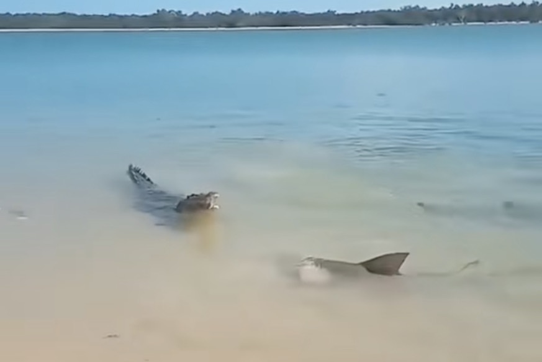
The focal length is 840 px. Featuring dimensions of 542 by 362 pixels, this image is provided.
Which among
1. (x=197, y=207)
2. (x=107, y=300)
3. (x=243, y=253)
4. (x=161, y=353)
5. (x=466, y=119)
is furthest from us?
(x=466, y=119)

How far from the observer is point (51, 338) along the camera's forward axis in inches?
178

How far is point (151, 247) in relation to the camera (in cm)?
632

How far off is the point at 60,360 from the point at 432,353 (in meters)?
1.90

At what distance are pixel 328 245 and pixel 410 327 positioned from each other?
1679mm

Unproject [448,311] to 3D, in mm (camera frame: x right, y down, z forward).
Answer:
(1043, 764, 4938)

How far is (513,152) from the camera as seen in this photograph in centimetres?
1007

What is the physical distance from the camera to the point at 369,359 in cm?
428

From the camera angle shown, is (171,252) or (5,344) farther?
(171,252)

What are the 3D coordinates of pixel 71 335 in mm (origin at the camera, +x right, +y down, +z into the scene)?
(-1084, 836, 4559)

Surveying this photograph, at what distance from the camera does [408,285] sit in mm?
5352

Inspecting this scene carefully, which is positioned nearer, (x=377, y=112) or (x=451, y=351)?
(x=451, y=351)

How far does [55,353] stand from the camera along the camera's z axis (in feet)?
14.1

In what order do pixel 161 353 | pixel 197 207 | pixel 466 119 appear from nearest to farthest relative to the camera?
1. pixel 161 353
2. pixel 197 207
3. pixel 466 119

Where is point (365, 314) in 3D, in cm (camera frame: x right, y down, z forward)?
(55, 77, 488)

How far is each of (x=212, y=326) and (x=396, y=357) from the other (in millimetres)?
1052

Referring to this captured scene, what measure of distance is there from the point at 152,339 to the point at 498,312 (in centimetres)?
201

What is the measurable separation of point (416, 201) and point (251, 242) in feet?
6.37

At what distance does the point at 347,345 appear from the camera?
445cm

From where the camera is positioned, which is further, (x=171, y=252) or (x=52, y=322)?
(x=171, y=252)

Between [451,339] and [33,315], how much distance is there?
237 cm

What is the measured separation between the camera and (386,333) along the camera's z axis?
15.1ft

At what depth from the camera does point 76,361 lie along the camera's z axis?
423 cm
